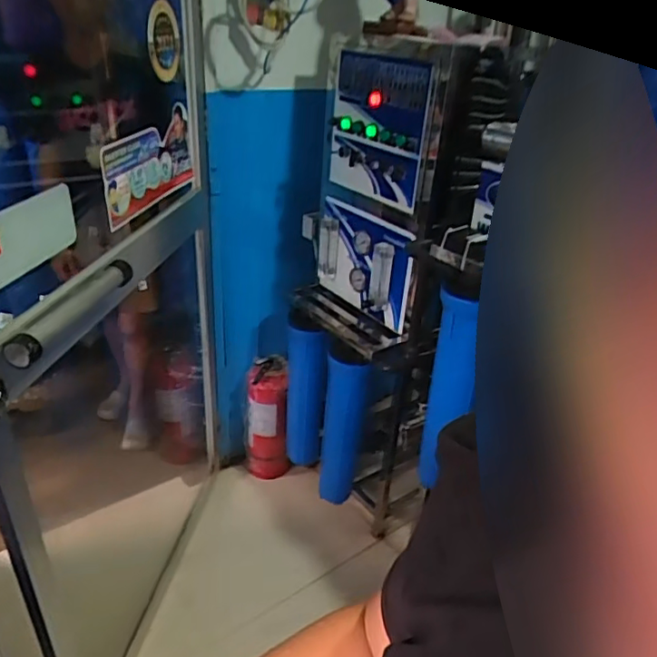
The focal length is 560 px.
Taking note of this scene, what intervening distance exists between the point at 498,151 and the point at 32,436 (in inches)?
72.31

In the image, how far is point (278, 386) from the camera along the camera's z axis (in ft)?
5.84

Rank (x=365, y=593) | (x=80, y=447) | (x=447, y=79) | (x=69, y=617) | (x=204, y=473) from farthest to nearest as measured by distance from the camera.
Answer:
(x=80, y=447)
(x=204, y=473)
(x=365, y=593)
(x=69, y=617)
(x=447, y=79)

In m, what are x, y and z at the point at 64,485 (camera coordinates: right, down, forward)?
(-0.958, 0.569, 2.047)

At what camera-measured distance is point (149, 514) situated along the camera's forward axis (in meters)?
1.75

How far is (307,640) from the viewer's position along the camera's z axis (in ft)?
1.38

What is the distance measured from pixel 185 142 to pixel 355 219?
46.0 centimetres

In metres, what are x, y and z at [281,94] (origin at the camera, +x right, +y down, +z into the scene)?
(-0.126, -0.631, 1.521)

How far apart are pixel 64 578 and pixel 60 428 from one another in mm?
774

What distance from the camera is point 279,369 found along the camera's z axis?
1.80 m

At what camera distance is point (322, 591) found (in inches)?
64.04

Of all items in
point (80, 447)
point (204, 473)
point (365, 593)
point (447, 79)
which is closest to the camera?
point (447, 79)

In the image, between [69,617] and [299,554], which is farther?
[299,554]

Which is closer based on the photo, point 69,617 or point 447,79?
point 447,79

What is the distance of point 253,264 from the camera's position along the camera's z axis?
5.364 ft

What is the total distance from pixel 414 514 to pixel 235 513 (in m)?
0.58

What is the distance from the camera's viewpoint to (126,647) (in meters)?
1.45

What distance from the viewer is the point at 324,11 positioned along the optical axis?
51.18 inches

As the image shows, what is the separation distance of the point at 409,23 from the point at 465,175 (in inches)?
15.26

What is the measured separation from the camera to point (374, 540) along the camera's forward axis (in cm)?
176.5

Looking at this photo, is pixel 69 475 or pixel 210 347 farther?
pixel 69 475

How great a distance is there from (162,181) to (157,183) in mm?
22

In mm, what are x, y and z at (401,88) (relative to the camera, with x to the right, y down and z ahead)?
(158, -521, 1221)
